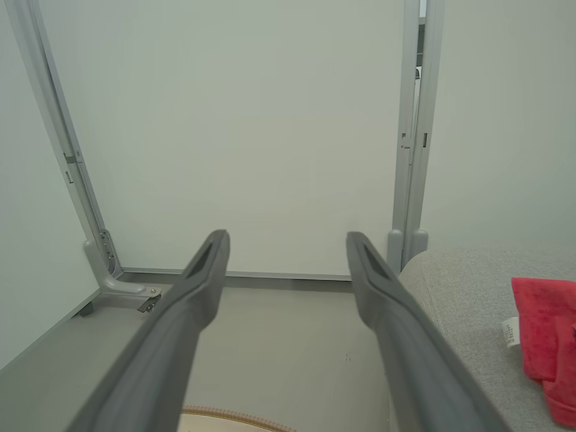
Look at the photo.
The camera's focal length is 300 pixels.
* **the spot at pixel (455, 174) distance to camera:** 765 millimeters.
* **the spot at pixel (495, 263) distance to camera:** 448 millimeters.
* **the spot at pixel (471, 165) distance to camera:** 751 millimeters.
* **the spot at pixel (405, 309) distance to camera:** 77 millimeters.
